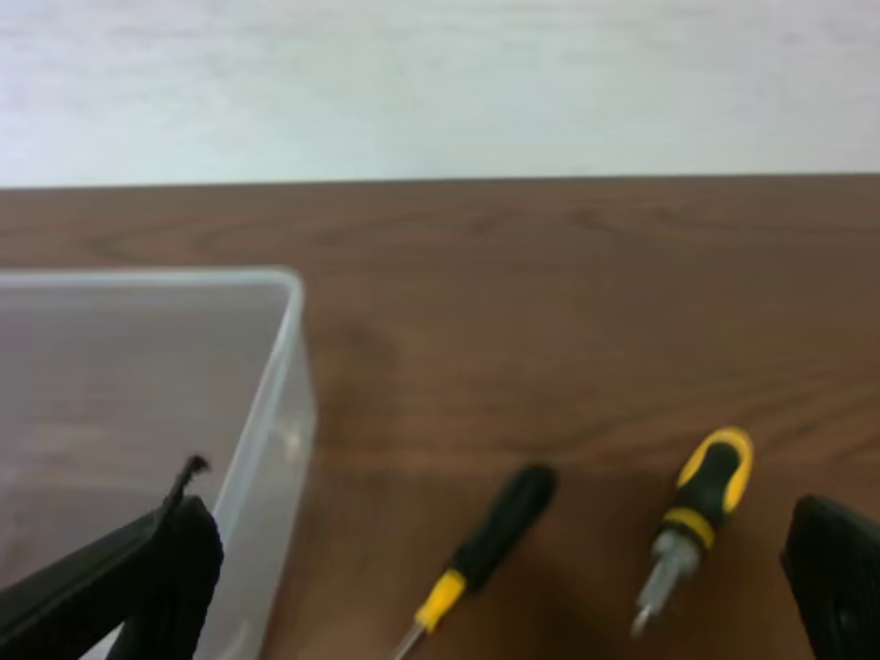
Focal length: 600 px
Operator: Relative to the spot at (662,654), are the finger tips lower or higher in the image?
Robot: The finger tips are higher in the image.
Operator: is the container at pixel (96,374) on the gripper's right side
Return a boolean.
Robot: False
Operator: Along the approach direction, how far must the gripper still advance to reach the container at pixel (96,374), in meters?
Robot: Approx. 0.220 meters.
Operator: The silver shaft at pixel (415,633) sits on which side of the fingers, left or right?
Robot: The silver shaft at pixel (415,633)? left.
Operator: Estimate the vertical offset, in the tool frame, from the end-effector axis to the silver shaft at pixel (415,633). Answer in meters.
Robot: The gripper should go 0.162 meters down.
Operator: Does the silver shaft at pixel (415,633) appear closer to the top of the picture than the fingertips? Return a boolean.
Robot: False.
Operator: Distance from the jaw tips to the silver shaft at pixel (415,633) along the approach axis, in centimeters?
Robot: About 11.1 centimeters, forward only.
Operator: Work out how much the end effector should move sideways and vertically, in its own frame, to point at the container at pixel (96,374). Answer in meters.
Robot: Move the gripper 0.229 meters left and 0.093 meters down.
